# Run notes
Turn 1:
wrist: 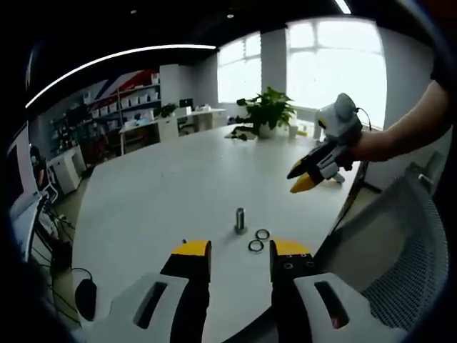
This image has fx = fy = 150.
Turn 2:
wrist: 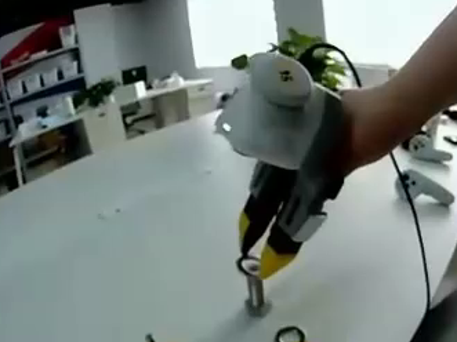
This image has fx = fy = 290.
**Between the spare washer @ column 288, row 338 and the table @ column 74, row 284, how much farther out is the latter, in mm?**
120

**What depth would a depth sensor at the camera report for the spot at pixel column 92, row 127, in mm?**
2715

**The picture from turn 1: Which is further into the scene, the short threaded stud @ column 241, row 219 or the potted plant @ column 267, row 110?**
potted plant

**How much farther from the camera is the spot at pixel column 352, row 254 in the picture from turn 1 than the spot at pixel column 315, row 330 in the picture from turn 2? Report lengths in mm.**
509

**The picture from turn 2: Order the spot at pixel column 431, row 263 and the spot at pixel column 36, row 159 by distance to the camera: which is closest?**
spot at pixel column 431, row 263

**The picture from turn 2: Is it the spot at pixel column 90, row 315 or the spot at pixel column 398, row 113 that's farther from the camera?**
spot at pixel column 90, row 315

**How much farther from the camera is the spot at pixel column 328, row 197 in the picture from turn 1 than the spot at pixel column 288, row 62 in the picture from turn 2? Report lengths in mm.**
265

